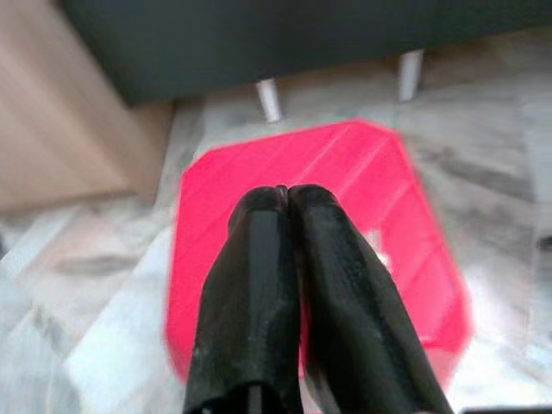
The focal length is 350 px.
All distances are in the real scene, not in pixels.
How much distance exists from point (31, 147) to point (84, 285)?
0.370 m

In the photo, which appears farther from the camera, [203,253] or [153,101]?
[153,101]

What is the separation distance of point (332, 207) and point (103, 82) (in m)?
0.951

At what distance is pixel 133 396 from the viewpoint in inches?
28.38

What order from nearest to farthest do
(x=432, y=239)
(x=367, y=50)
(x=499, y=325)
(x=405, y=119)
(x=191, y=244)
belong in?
(x=432, y=239), (x=191, y=244), (x=499, y=325), (x=367, y=50), (x=405, y=119)

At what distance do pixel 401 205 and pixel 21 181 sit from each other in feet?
3.221

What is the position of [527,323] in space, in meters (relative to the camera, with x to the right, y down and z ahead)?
(0.482, 0.222, 0.636)

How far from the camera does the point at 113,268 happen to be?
0.920 metres

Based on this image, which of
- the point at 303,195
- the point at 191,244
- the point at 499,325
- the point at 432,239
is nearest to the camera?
the point at 303,195

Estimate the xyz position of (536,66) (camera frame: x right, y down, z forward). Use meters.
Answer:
(0.775, -0.398, 0.989)

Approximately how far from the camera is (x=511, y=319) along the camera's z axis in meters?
0.646

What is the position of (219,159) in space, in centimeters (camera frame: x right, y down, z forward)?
(-6.2, -5.4, 42.7)

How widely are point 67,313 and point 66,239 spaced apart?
0.788 feet

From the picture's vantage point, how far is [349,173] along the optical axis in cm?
36.5

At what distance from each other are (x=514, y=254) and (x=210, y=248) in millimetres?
692

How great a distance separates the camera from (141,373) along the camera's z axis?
74.4cm

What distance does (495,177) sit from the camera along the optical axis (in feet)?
2.745

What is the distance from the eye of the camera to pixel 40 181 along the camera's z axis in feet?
3.018

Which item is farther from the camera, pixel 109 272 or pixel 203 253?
pixel 109 272

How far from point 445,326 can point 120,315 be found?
0.781 meters

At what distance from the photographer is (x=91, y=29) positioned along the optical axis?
2.579 ft

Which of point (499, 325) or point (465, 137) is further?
point (465, 137)

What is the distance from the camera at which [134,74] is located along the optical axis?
86.4 cm
